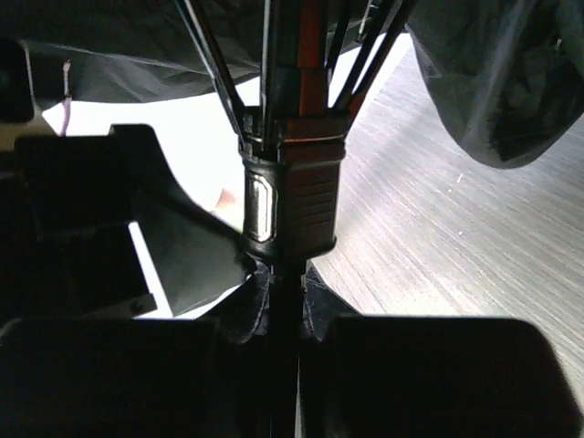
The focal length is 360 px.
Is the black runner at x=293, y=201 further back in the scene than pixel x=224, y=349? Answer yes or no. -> Yes.
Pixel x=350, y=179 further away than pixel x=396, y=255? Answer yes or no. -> Yes.
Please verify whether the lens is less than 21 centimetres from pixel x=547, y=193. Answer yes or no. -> No.
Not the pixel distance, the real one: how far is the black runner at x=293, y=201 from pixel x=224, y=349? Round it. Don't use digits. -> Four centimetres.
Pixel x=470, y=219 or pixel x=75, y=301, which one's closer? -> Pixel x=75, y=301.
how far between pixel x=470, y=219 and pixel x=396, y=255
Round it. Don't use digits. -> Ten centimetres.
